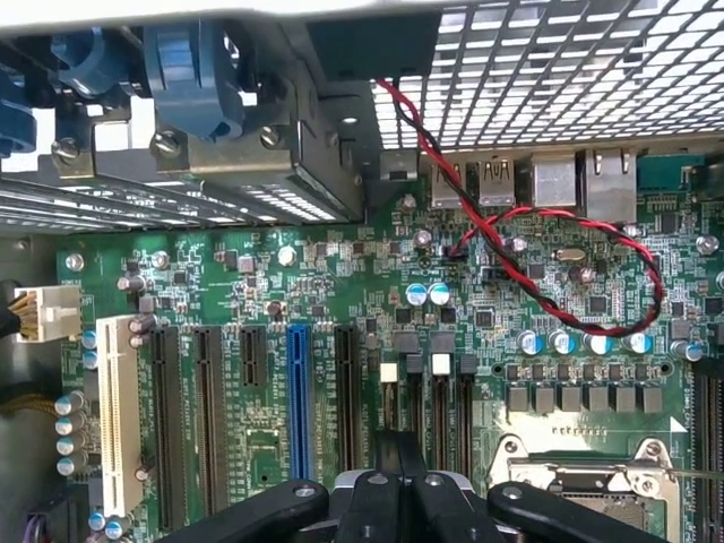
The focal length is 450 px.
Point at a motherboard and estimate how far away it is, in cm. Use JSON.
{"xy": [267, 347], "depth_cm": 19.7}
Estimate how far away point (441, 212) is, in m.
0.187
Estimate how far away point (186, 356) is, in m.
0.200
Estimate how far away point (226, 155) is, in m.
0.082
